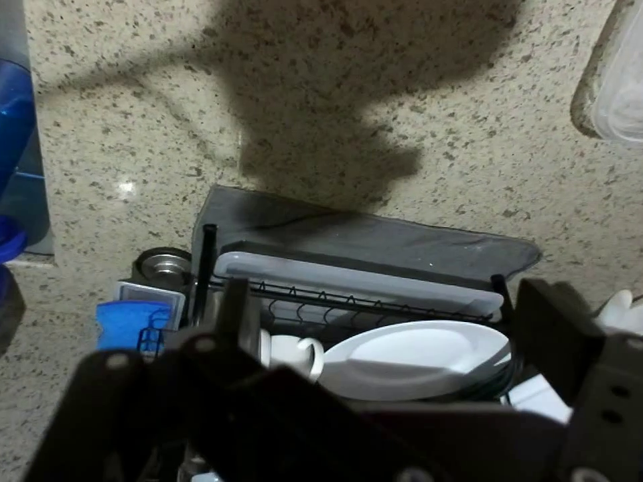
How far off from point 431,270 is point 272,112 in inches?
12.26

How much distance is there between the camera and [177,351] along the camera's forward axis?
0.112m

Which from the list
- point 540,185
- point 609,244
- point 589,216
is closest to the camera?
point 540,185

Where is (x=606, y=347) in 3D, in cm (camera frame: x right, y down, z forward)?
(6.7, 2.5, 12.1)

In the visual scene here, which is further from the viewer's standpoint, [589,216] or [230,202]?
[589,216]

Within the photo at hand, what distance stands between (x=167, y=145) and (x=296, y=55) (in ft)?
0.523

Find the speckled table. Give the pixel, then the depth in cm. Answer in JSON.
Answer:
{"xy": [123, 160], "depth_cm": 48.9}

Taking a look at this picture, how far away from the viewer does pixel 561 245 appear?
0.651 meters

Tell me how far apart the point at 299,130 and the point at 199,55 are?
11.7 centimetres

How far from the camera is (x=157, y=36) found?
1.281ft

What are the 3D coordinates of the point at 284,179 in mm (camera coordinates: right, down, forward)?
(-40, -66, 525)

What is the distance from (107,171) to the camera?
50.0 centimetres

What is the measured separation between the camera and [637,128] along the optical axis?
475 millimetres

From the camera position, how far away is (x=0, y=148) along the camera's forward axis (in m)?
0.460

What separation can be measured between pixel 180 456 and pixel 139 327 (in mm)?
178

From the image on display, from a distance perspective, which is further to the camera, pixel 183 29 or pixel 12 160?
pixel 12 160

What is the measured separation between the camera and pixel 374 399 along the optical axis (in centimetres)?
79.2

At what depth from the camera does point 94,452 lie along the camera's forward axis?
0.262ft
